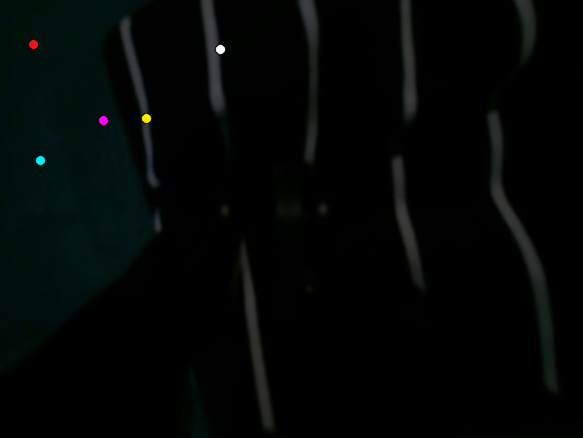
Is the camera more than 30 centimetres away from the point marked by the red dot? Nope.
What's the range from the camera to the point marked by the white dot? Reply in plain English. Approximately 11.6 centimetres.
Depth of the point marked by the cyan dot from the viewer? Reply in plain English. The point marked by the cyan dot sits about 11.6 centimetres away.
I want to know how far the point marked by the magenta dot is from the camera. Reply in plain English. 11.6 centimetres, roughly.
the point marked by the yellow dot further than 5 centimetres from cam Yep.
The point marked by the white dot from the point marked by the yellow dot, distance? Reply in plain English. About 3.3 centimetres, straight-line.
